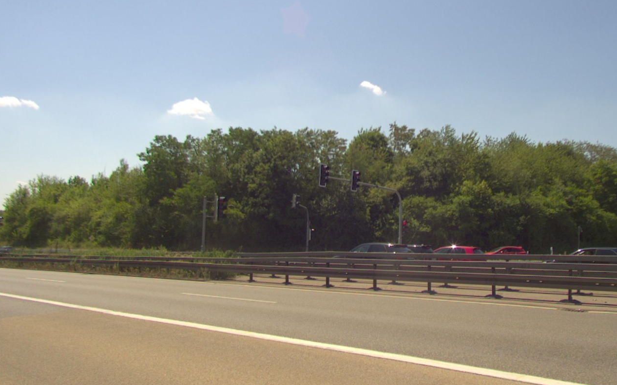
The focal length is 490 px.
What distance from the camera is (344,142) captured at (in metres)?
56.7

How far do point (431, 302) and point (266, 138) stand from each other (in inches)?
2284

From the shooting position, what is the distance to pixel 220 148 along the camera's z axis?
207ft

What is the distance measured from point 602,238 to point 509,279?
5398 centimetres

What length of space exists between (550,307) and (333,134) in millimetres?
50934

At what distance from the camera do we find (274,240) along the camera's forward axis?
5721 centimetres

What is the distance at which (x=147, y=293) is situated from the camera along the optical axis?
15.8 metres

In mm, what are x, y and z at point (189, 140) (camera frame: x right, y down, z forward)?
(-16744, -7074, 71580)

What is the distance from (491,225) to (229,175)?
33243 millimetres

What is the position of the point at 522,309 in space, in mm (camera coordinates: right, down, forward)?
(4982, 2634, 10820)

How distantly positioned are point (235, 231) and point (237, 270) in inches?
1473

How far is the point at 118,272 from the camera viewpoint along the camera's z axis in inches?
1019

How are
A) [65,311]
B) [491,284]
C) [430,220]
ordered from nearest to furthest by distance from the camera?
[65,311], [491,284], [430,220]

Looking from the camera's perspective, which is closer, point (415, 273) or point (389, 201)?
point (415, 273)

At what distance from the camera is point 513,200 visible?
5437 centimetres

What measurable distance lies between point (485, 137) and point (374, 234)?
105ft

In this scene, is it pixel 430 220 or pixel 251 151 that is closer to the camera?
pixel 430 220

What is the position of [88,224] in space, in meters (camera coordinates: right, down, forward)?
(-33.35, 4.92, 77.13)

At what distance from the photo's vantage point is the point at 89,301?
1319 centimetres

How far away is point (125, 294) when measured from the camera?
15.4 m

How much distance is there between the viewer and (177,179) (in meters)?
74.4

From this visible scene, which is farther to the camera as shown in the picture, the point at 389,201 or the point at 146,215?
the point at 146,215

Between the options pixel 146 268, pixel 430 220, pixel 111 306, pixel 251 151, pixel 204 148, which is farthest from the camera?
pixel 204 148
